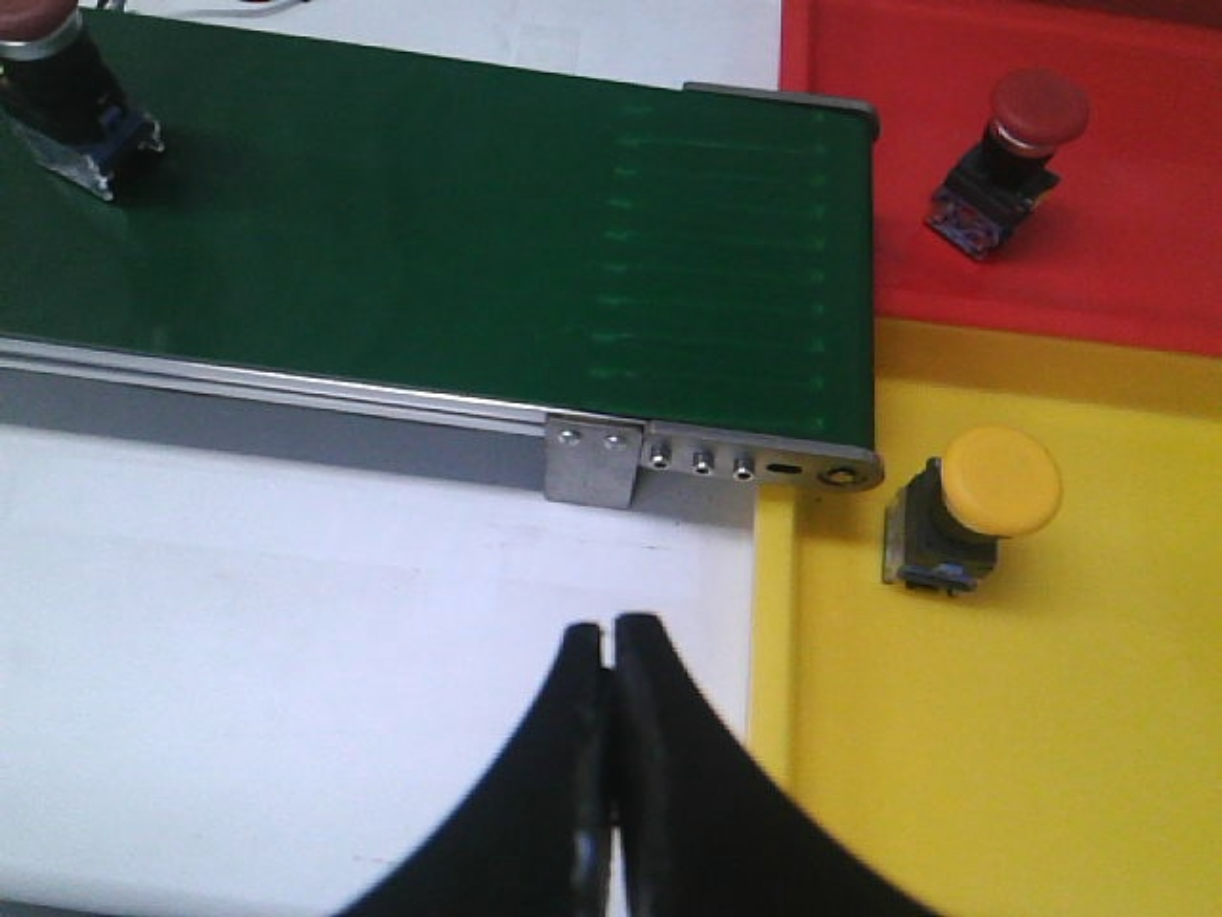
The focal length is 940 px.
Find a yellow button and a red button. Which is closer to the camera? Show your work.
Yellow button: at (999, 476), depth: about 30.1 cm
Red button: at (1041, 109), depth: about 37.0 cm
Compare the depths: 30.1 < 37.0
Answer: yellow button
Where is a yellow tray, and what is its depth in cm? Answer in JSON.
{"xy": [1007, 744], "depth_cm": 33.6}
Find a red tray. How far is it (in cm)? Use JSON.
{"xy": [1117, 258], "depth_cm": 43.6}
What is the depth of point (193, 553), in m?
0.35
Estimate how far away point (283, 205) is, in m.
0.34
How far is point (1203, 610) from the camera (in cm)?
36.3
